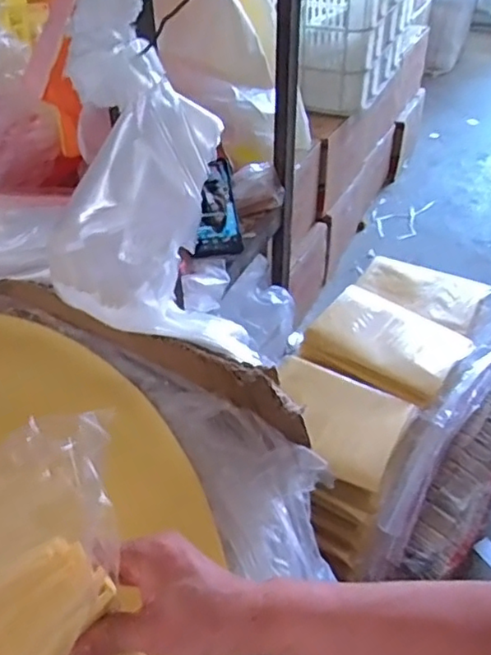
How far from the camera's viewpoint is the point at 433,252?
1744mm

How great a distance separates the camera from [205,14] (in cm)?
80.0

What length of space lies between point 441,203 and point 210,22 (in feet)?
4.024

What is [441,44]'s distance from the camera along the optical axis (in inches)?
101.29

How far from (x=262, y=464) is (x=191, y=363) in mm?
123

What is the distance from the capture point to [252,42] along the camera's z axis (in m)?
0.924

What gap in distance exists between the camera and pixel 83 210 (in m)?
0.482

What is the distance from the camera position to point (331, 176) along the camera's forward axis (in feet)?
4.773

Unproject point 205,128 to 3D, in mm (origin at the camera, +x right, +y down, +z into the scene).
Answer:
(-33, -161, 476)

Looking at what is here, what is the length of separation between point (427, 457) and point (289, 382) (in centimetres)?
20.8

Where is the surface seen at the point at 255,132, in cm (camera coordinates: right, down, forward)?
(1.5, -29.8, 90.4)

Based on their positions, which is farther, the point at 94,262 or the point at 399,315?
the point at 399,315

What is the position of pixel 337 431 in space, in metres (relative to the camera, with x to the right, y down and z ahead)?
(0.120, 0.135, 0.794)

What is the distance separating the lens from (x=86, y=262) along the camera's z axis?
516 millimetres

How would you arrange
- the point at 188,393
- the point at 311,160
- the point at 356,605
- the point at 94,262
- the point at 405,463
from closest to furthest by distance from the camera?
the point at 356,605
the point at 94,262
the point at 188,393
the point at 405,463
the point at 311,160

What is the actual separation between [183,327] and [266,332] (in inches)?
13.74

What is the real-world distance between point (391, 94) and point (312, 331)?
3.373 ft

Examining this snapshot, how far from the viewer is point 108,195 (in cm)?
47.1

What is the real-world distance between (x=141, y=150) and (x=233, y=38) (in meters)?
0.525

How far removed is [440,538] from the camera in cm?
93.3

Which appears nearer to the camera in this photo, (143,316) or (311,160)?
(143,316)

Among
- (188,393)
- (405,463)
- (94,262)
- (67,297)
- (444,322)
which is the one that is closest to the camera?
(94,262)

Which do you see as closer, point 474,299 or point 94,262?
point 94,262
